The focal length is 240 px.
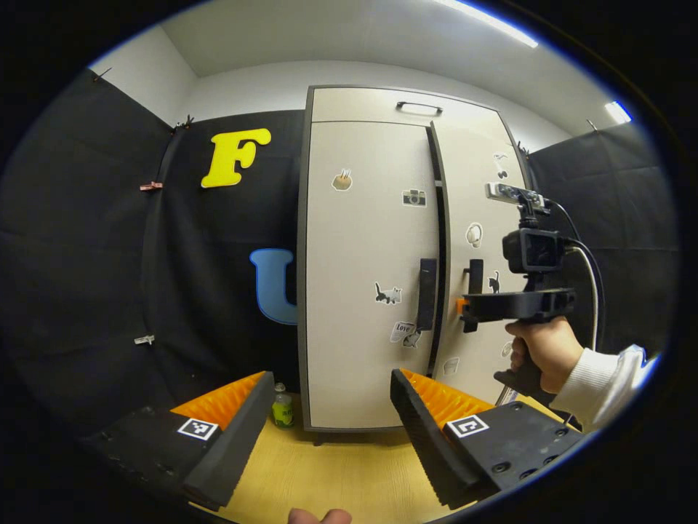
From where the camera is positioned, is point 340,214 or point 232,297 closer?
point 340,214

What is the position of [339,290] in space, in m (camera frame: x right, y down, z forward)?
(-0.016, 0.061, 0.429)

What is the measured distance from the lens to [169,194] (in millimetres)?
724

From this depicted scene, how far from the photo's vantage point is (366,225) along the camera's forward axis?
429 millimetres

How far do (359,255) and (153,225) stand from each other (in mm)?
862

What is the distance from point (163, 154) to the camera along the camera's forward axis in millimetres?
687

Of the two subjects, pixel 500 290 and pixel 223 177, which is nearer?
pixel 500 290

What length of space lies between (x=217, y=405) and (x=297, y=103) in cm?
120.1

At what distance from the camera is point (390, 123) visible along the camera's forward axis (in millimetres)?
433

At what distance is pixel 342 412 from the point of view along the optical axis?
1.439 feet

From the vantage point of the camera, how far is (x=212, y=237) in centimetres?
78.5

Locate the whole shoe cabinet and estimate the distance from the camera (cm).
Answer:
(366, 291), 43.1 cm

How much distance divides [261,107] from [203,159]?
0.401 metres

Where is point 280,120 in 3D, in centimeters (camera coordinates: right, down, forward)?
(-28.5, -71.2, 81.6)

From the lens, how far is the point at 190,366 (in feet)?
2.508

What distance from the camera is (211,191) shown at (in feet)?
2.549

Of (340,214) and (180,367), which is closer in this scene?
(340,214)

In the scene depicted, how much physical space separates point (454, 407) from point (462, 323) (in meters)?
0.392
